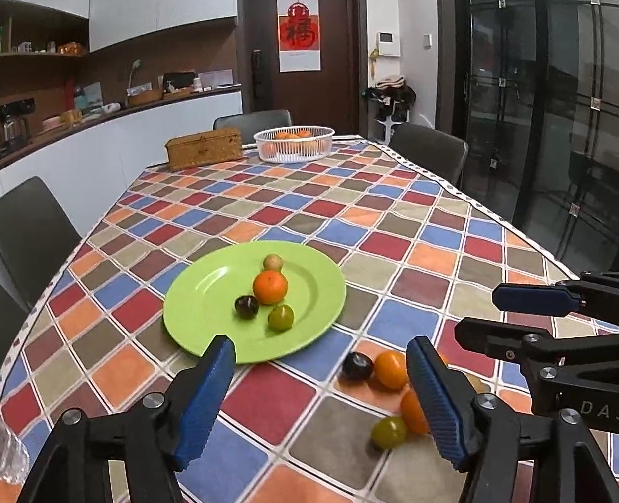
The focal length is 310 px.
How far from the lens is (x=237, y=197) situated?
667 mm

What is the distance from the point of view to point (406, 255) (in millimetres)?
438

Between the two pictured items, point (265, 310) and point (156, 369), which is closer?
point (156, 369)

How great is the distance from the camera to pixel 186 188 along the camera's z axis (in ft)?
2.51

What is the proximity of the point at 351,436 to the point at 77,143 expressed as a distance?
67.00 inches

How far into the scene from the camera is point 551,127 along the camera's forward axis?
1013 mm

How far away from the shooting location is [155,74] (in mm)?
1737

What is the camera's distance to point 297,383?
26.5 cm

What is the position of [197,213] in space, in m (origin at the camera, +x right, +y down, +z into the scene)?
(-0.236, -0.081, 0.613)

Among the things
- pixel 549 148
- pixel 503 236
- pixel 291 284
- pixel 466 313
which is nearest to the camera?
pixel 466 313

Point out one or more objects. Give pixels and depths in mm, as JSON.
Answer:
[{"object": "white slotted plastic basket", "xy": [294, 145], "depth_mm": 869}, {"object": "woven wicker box", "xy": [205, 150], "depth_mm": 930}]

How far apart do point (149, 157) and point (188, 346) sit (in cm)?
194.3

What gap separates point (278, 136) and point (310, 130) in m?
0.12

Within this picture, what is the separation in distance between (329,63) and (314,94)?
30.5 centimetres

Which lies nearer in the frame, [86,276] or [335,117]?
[86,276]

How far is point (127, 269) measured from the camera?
1.454 ft

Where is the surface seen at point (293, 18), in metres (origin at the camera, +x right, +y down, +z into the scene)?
(-0.146, -1.836, 1.907)

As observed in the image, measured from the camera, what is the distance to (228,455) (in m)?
0.20
